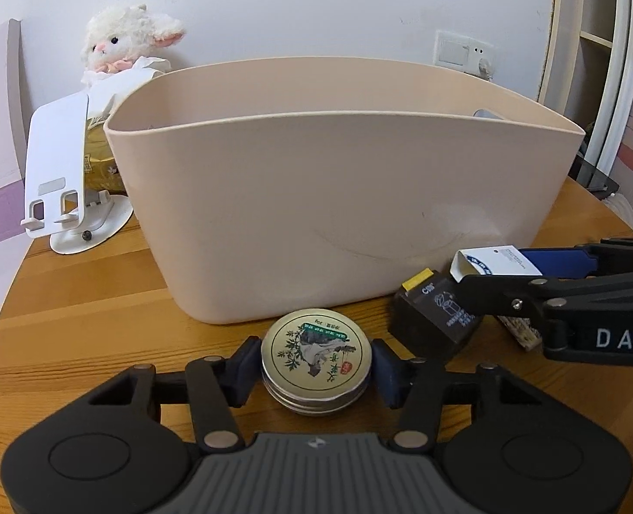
The nearer to the camera, of the spot at pixel <123, 25> and the spot at pixel <478, 374>, is the spot at pixel <478, 374>.
The distance between the lens and the spot at pixel <63, 166> is 7.6 inches.
Straight-line distance, the spot at pixel <156, 33> to the spot at pixel <488, 500>: 20.7 inches.
Comparing how far the spot at pixel <225, 36> and the spot at pixel <156, 33> are from the camera, the nearer is the spot at pixel <156, 33>.
From the viewpoint of this photo, the spot at pixel <488, 500> is 1.5 inches away.
The depth of the spot at pixel <459, 58> is 21.9 inches.
